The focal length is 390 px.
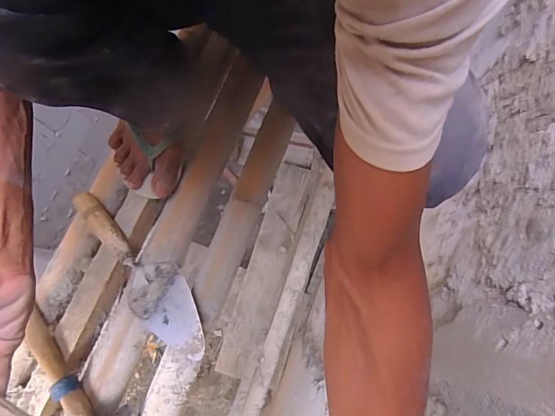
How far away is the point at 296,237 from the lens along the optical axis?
2156 mm

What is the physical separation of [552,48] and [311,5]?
16.09 inches

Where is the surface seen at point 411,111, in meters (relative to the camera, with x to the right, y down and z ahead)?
(0.074, -0.053, 0.212)

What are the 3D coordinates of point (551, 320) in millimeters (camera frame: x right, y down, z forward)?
(247, 101, 348)

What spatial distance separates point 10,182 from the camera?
371 mm

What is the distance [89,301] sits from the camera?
22.05 inches

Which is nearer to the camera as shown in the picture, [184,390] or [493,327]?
[493,327]

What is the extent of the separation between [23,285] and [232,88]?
441 mm

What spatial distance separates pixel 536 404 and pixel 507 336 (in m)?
0.082

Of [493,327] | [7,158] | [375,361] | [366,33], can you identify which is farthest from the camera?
[493,327]

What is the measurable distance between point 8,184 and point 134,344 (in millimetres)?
291

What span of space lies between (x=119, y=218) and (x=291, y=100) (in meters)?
0.360

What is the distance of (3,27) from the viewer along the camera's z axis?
8.27 inches

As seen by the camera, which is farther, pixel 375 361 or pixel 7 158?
pixel 7 158

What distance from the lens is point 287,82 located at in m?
0.400

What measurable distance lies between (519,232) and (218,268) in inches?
16.19

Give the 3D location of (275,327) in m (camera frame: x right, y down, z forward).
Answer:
(-0.008, 0.370, 1.199)

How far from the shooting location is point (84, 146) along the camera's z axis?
6.326 feet

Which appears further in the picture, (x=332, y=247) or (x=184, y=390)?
(x=184, y=390)

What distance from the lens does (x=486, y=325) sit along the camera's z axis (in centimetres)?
42.7

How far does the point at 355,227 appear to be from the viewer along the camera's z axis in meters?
0.260

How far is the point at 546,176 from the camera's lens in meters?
0.445

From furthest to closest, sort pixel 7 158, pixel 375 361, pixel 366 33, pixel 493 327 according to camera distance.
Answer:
pixel 493 327, pixel 7 158, pixel 375 361, pixel 366 33
